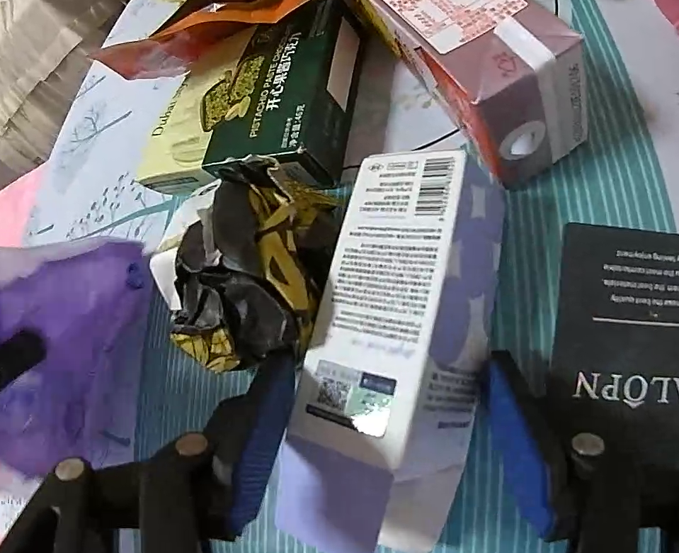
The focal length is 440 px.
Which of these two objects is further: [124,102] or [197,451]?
[124,102]

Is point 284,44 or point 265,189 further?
point 284,44

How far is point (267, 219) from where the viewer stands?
12.4 centimetres

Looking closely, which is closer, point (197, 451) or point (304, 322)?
point (197, 451)

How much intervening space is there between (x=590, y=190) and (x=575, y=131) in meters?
0.021

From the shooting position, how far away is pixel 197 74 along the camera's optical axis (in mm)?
197

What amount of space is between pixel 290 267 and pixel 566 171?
9.8 cm

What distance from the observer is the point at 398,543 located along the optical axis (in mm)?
103

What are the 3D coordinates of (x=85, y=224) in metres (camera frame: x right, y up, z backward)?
(-0.182, 0.033, -0.269)

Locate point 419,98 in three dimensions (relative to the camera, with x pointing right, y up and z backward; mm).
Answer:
(33, 75, -170)

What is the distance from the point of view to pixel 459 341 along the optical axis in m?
0.108

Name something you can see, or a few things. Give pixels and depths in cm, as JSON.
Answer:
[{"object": "black card", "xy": [648, 324], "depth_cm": 9.8}, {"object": "pink carton", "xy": [478, 57], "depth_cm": 10.1}, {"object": "green box", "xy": [280, 106], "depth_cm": 15.8}]

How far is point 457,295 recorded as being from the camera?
10.7cm

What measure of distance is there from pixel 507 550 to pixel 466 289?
0.271ft

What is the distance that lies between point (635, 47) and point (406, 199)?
0.420 ft

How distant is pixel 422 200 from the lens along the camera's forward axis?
0.112 meters

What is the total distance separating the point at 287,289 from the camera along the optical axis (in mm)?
114

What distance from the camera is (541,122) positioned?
109 mm
